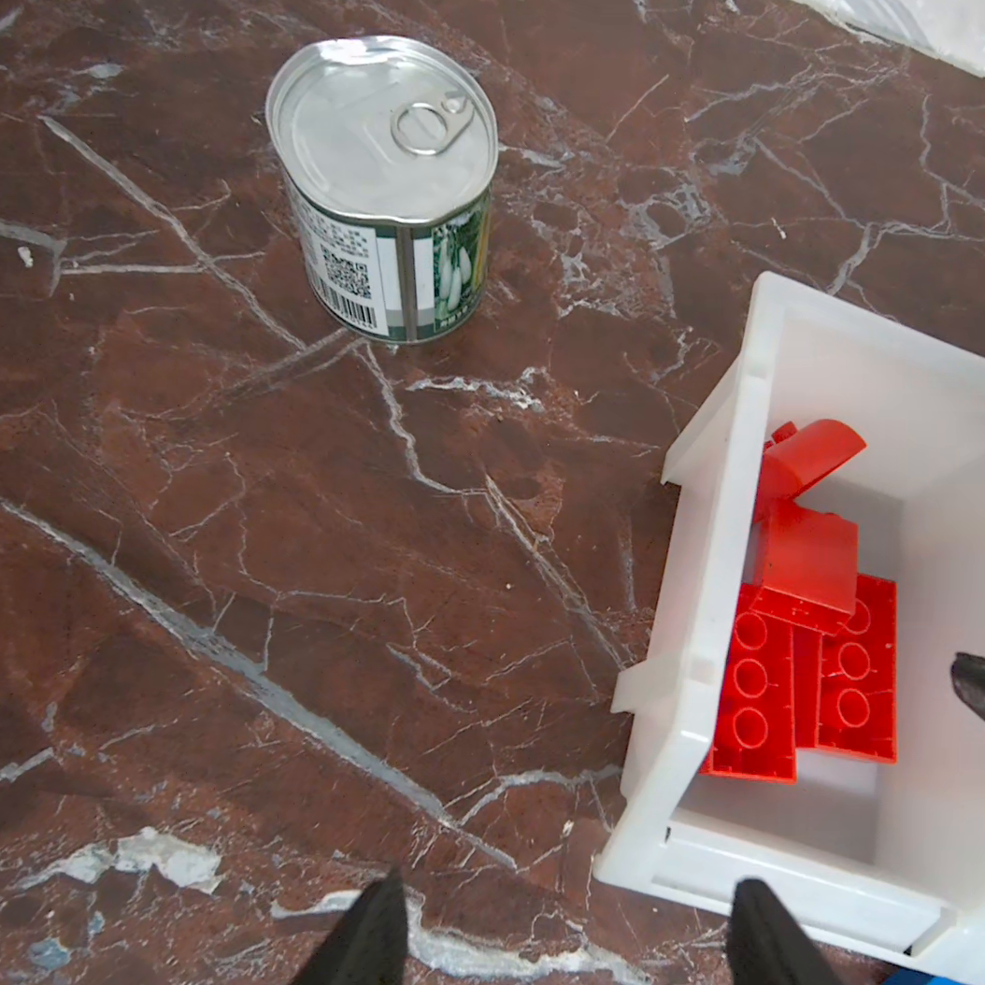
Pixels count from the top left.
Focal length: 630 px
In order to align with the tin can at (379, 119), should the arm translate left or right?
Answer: That's left.
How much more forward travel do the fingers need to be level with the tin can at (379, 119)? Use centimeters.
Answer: 19.5 cm or so.
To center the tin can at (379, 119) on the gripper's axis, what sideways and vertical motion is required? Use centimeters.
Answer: You'd move 6.1 cm left and 11.7 cm up.
